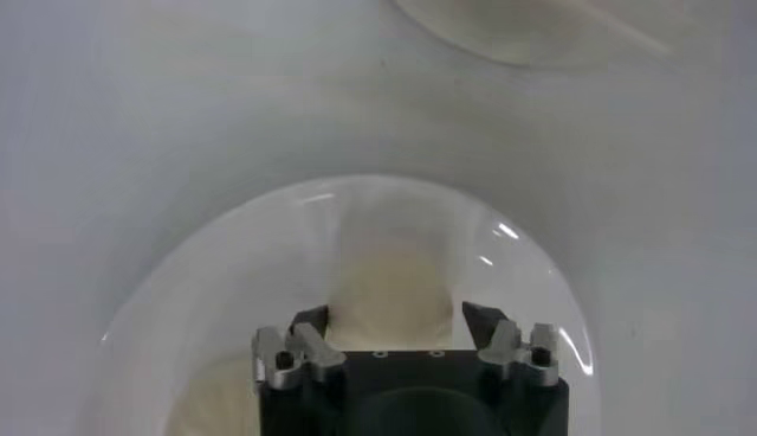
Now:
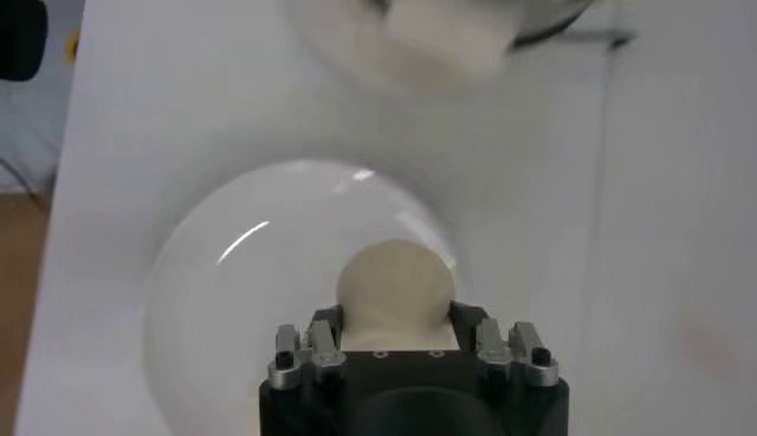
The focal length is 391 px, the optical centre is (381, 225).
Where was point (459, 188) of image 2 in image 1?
[592, 213]
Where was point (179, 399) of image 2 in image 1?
out of view
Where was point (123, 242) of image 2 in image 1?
[56, 307]
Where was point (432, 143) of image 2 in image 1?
[553, 141]
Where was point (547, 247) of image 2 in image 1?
[721, 302]
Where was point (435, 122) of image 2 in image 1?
[560, 106]
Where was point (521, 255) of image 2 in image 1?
[680, 316]
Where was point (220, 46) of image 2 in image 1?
out of view
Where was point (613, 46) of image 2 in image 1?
out of view
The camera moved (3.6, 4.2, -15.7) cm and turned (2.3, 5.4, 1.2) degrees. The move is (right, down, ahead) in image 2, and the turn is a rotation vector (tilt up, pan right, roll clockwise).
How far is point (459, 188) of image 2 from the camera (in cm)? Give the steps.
Same point in image 1: (592, 213)
Lens distortion: small
Without the rotation = (592, 213) rotated by (-2.3, -5.4, -1.2) degrees = (546, 225)
Parallax in x = 546 - 459 = 87 px
Pixels from centre = 546 - 381 = 165 px
Depth = (focal length * move right - pixels from centre * move ahead) / parallax = (391 * 3.6 - 165 * (-15.7)) / 87 = (1407.6 - (-2590.5)) / 87 = 3998.1 / 87 = 46.0 cm
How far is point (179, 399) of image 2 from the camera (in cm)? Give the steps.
Same point in image 1: out of view, so can't triangulate
Estimated depth ≈ 35.1 cm
